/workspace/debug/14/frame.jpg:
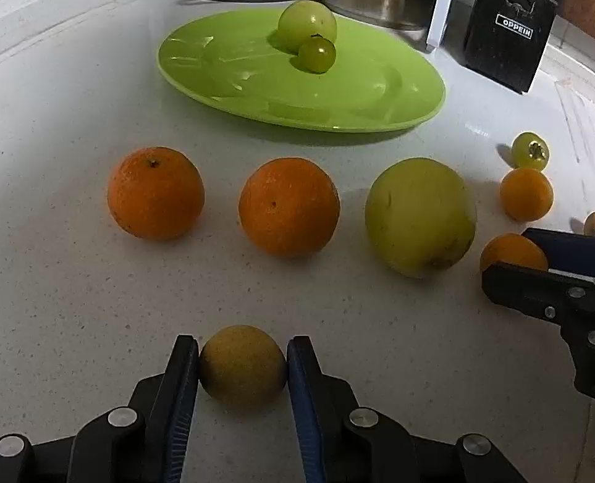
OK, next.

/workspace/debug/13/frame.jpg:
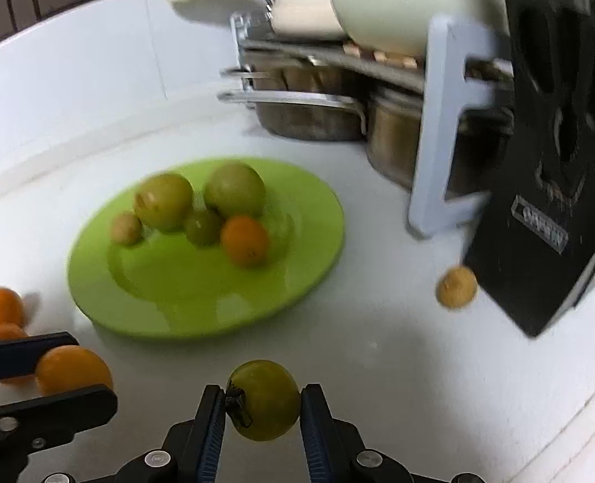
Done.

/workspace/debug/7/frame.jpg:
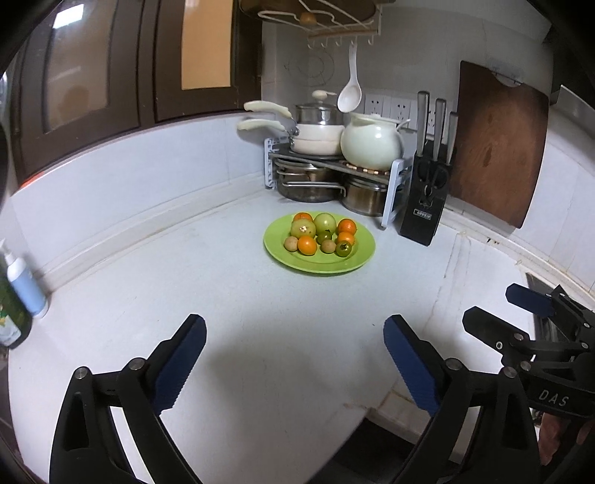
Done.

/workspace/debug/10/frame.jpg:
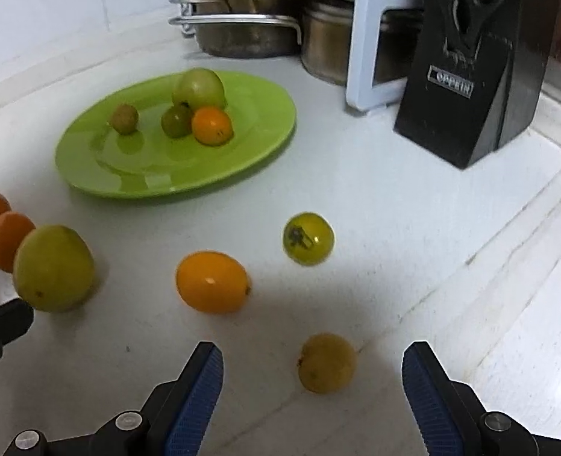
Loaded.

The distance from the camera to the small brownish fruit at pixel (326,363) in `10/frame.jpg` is 0.150 m.
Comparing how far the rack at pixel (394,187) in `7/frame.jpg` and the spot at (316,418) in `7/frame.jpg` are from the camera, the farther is the rack at pixel (394,187) in `7/frame.jpg`.
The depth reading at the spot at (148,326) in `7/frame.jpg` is 0.281 m.
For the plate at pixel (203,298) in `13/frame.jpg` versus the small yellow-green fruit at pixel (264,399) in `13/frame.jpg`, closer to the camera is the small yellow-green fruit.
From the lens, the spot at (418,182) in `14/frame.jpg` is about 0.144 m away.
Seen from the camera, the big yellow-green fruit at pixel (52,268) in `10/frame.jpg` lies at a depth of 0.169 m.
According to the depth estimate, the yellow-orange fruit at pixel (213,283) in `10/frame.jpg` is 0.178 m from the camera.
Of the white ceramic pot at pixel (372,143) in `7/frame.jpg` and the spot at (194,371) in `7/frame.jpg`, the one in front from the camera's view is the spot at (194,371) in `7/frame.jpg`.
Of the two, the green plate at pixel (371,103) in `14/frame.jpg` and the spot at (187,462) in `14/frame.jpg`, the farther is the green plate at pixel (371,103) in `14/frame.jpg`.
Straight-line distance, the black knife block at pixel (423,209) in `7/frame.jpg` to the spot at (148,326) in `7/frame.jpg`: 0.570 m.
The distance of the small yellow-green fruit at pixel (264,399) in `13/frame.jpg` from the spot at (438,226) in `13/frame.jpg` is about 0.202 m.
